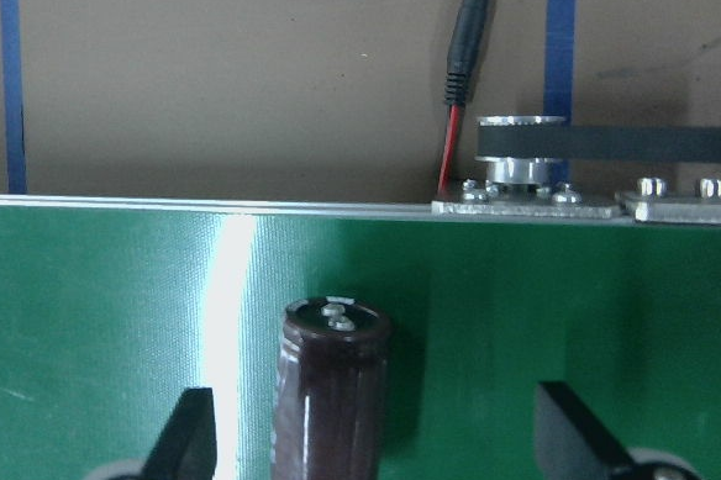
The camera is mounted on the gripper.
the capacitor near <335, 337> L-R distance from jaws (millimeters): left: 10
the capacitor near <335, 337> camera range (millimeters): 147
